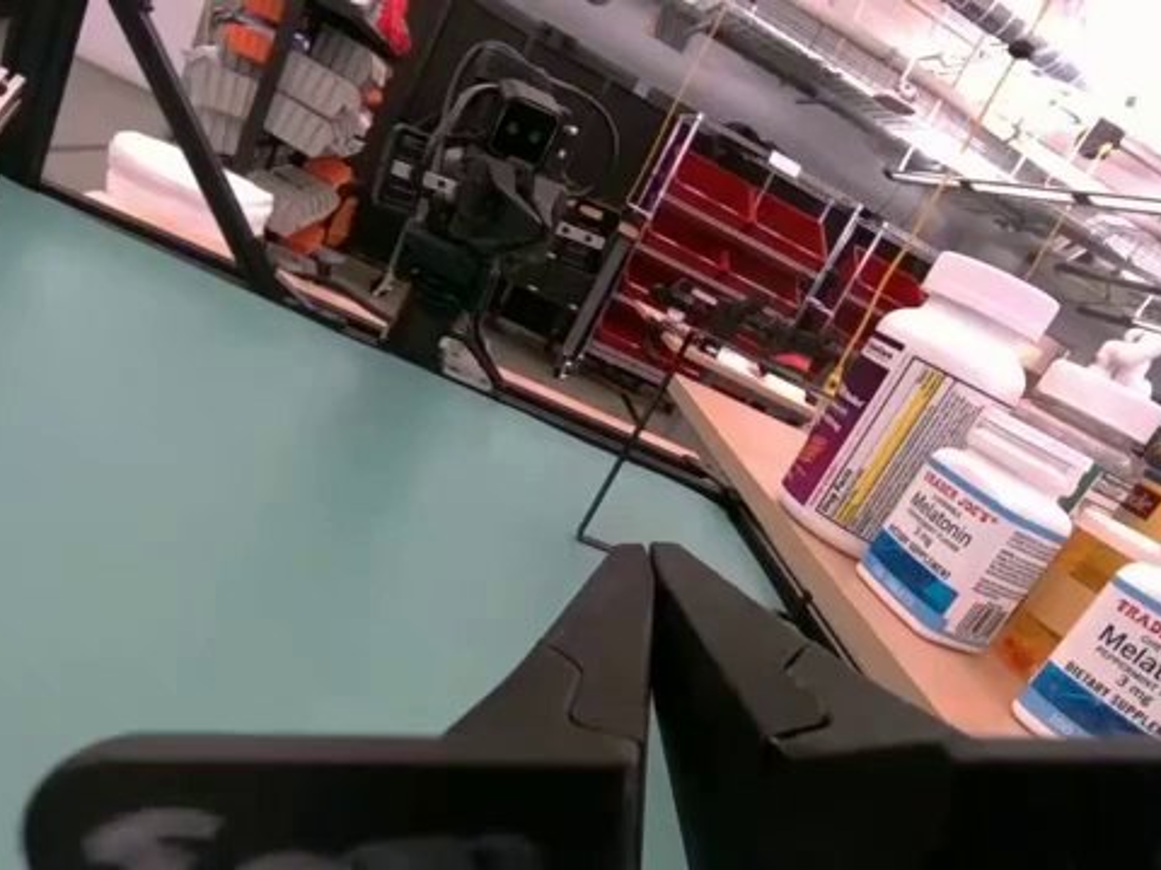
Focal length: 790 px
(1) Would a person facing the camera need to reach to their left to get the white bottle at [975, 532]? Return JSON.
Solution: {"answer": "yes"}
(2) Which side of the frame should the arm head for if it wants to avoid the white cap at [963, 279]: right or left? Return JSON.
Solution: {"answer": "left"}
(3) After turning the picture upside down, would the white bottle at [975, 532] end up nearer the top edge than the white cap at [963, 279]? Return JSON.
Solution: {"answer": "yes"}
